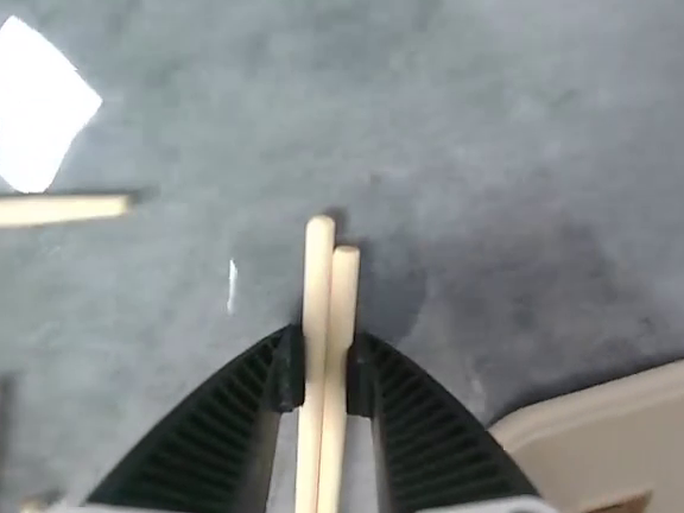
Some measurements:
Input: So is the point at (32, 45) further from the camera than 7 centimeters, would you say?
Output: yes
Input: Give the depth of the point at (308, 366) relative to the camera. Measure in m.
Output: approximately 0.121 meters
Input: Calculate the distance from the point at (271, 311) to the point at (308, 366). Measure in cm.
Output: approximately 1.5 centimeters
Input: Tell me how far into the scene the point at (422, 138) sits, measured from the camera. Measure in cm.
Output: approximately 10.6 centimeters
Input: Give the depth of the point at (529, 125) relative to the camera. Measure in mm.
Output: approximately 106 millimeters
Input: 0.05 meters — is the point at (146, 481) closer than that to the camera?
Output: no
